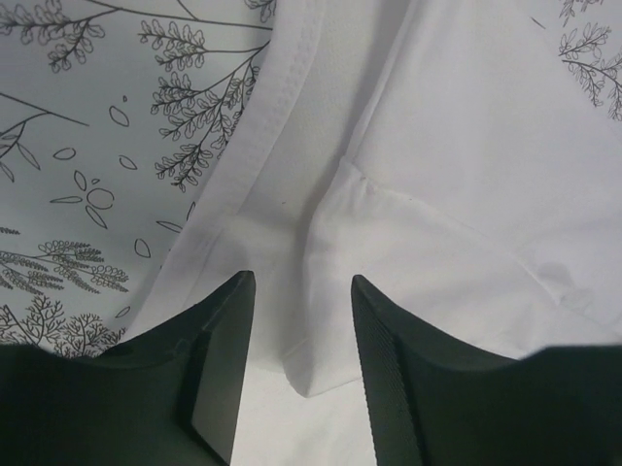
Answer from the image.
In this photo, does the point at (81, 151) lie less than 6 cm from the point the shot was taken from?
no
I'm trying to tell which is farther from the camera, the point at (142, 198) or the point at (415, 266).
the point at (415, 266)
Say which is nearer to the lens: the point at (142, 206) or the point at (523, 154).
the point at (142, 206)
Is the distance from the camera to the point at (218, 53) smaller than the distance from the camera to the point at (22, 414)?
no
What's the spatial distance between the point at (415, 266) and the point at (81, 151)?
15.3 cm
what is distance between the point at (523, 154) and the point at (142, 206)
17.2 cm
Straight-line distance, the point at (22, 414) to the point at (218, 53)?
11.1 cm
